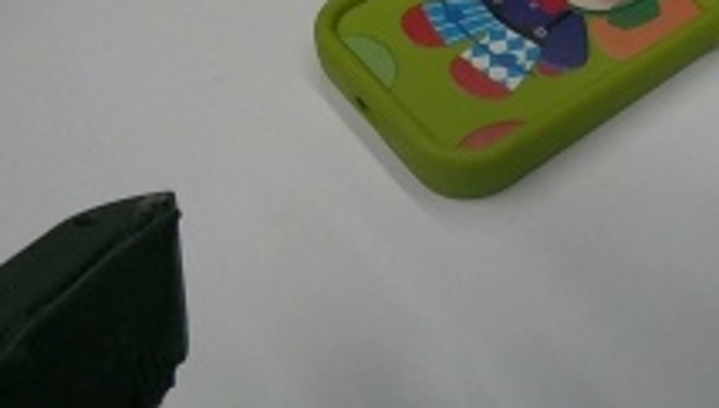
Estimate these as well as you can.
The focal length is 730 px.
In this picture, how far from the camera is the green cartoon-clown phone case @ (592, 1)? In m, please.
0.186m
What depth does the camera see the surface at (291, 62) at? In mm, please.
211mm
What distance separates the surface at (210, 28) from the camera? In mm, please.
226mm
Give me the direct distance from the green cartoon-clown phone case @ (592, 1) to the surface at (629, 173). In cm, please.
5.1cm
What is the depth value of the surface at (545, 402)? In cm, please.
14.1cm
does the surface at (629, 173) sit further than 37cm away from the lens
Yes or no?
No
